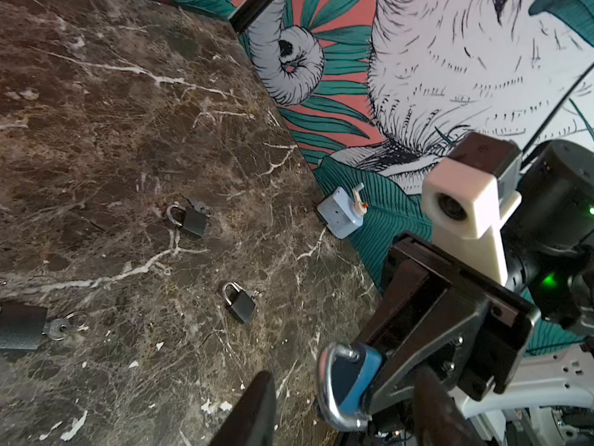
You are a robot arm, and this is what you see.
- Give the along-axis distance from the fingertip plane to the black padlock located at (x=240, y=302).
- Roughly 0.267 m ahead of the tips.
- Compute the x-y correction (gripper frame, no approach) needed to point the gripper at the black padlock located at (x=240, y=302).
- You'd move 0.126 m left and 0.219 m down.
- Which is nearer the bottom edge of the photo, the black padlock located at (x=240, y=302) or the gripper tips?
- The gripper tips are closer to the bottom edge than the black padlock located at (x=240, y=302).
